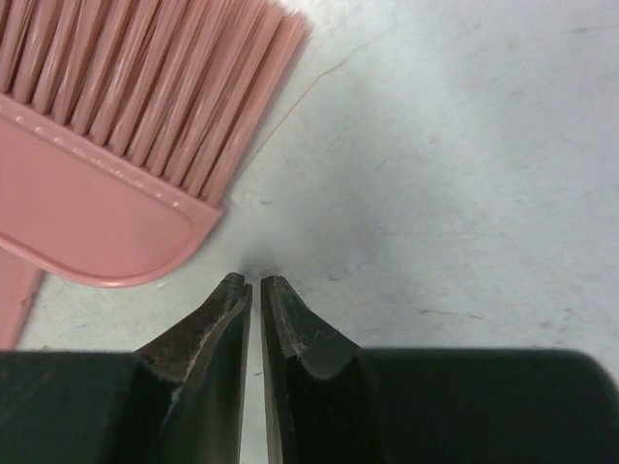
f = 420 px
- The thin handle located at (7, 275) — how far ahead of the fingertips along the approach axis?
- I'd say 1.0cm.
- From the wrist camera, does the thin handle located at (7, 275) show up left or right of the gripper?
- The thin handle located at (7, 275)? left.
